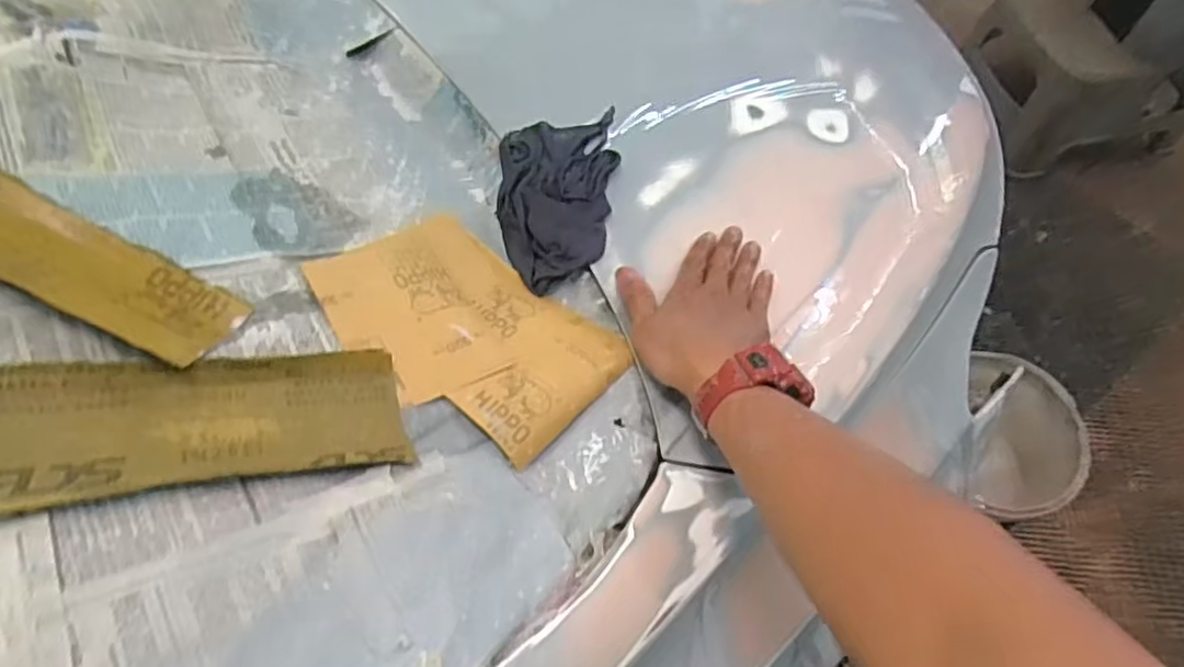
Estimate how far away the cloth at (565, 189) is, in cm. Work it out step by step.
Edge pixels: (545, 121), (545, 295)
Real span ≈ 15.7 cm
Span in the image = 295 − 121 = 174 px
Focal length ≈ 700 px
Distance = focal length × real span ÷ span in the image = 700 × 15.7 ÷ 174 = 63.2 cm
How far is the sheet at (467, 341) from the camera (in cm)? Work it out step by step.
Edge pixels: (306, 262), (557, 437)
Real span ≈ 24.2 cm
Span in the image = √((557 − 306)² + (437 − 262)²) = 306 px
Distance = focal length × real span ÷ span in the image = 700 × 24.2 ÷ 306 = 55.4 cm
